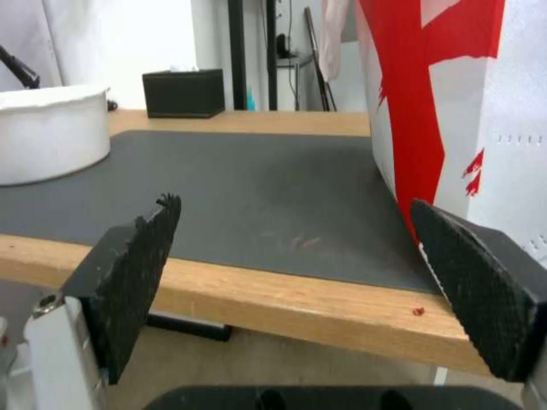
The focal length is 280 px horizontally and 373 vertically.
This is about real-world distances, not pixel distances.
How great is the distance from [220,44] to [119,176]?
70.3 cm

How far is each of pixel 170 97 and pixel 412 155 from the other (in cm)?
73.4

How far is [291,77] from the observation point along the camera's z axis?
195.6 cm

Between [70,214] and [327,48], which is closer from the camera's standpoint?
[327,48]

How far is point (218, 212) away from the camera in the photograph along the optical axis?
1.162 ft

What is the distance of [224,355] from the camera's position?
1.20 m

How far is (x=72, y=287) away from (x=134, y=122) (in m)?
0.83

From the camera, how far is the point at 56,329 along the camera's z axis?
0.206 feet

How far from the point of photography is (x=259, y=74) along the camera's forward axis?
5.083 feet

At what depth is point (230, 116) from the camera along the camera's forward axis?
0.81m

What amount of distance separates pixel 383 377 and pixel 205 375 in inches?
27.88

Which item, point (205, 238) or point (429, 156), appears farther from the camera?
point (205, 238)

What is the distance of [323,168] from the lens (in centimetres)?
45.6

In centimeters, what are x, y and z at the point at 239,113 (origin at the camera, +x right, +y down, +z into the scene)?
(-10.2, -19.7, 83.8)

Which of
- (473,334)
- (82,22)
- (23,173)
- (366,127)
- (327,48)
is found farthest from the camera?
(82,22)

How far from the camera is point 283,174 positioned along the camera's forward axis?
440 mm

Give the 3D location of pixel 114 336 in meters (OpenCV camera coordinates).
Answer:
(-0.043, 0.028, 0.076)

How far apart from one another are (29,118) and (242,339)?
1.04 m

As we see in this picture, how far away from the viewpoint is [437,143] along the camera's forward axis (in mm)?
202

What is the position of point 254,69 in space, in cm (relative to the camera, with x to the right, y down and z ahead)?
(-10.1, -52.0, 146.3)

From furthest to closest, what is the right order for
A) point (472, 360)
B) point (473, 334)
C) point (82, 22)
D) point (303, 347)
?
point (303, 347) → point (82, 22) → point (472, 360) → point (473, 334)

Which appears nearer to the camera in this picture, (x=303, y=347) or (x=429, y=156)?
(x=429, y=156)

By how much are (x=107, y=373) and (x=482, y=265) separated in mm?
111
